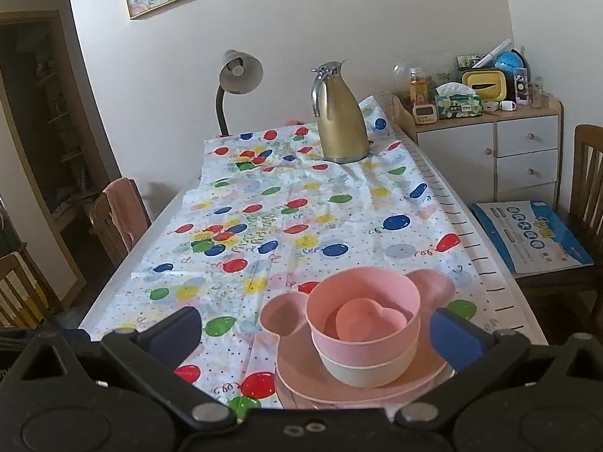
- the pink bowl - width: 4 in.
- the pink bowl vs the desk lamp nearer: The pink bowl.
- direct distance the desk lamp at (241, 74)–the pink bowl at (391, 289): 37 in.
